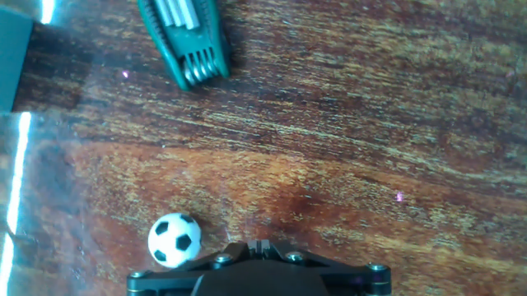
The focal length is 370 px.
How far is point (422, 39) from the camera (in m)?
0.257
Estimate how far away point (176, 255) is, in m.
0.238
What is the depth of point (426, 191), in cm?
26.8
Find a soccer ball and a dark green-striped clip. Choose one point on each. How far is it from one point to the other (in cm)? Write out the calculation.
Soccer ball: at (174, 235), depth: about 23.9 cm
Dark green-striped clip: at (182, 20), depth: about 24.1 cm
Difference in the image plane: about 13.8 cm
Depth difference = 24.1 - 23.9 = 0.2 cm
Straight-line distance = sqrt(difference in the image plane^2 + depth difference^2) = sqrt(13.8^2 + 0.2^2) = 13.8 cm
